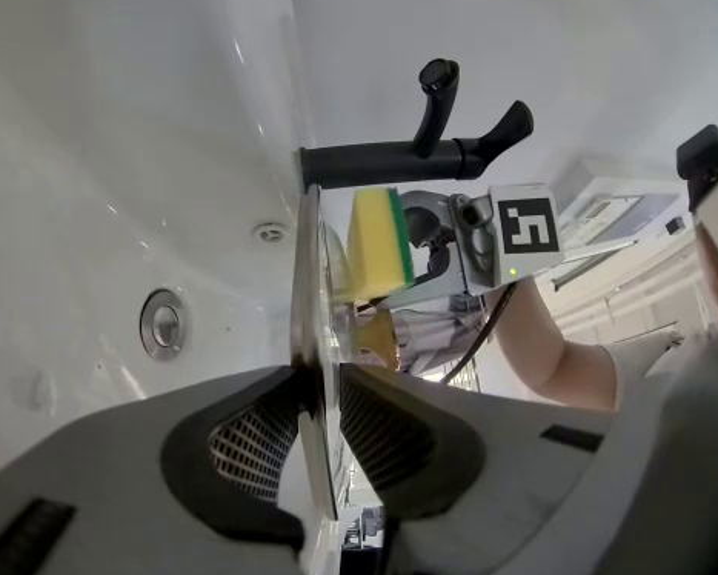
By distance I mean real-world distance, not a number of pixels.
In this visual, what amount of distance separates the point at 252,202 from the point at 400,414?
0.145 metres

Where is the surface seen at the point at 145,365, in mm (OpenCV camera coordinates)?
(-144, 61, 119)

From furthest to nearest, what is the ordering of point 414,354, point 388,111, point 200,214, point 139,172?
point 414,354 → point 388,111 → point 200,214 → point 139,172

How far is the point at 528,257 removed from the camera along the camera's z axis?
0.642 feet

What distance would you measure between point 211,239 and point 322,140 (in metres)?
0.180

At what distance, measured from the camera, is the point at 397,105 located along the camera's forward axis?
22.1cm

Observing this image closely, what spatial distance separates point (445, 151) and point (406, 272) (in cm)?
13.2

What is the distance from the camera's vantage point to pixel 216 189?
116 millimetres

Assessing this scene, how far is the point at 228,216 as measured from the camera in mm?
141

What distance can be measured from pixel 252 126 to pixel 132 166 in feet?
0.239

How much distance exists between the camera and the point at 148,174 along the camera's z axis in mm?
86

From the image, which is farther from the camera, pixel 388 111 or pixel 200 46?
pixel 388 111

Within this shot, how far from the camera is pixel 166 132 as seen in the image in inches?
2.79

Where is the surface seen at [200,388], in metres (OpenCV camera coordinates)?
(-0.055, 0.039, 0.070)

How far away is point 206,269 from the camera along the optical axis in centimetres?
19.5

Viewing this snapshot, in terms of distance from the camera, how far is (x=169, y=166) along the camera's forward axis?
3.48 inches

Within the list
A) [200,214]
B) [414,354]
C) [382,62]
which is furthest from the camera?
[414,354]

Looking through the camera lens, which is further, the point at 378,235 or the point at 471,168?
the point at 471,168

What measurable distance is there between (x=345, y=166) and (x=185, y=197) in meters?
0.135

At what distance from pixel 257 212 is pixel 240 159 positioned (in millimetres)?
50

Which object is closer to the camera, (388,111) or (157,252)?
(157,252)

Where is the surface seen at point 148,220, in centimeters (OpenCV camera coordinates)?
(-14.4, -4.2, 11.4)

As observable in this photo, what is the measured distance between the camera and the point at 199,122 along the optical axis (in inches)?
2.91
